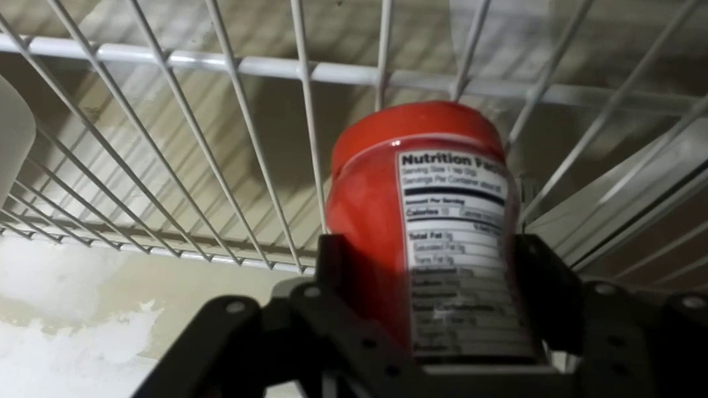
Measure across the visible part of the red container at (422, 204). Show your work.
Actual size ≈ 5.3 cm
Edges: (345, 249), (514, 227)
Apparent size = √((514 − 345)² + (249 − 227)²) = 170 px
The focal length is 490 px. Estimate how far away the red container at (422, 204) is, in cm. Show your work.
Distance from the camera = focal length × actual size / apparent size = 490 × 5.3 / 170 = 15.3 cm
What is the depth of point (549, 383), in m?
0.09
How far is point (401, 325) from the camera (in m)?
0.13
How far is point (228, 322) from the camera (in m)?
0.11
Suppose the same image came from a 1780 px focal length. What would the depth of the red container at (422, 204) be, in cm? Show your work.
Distance from the camera = focal length × actual size / apparent size = 1780 × 5.3 / 170 = 55.5 cm
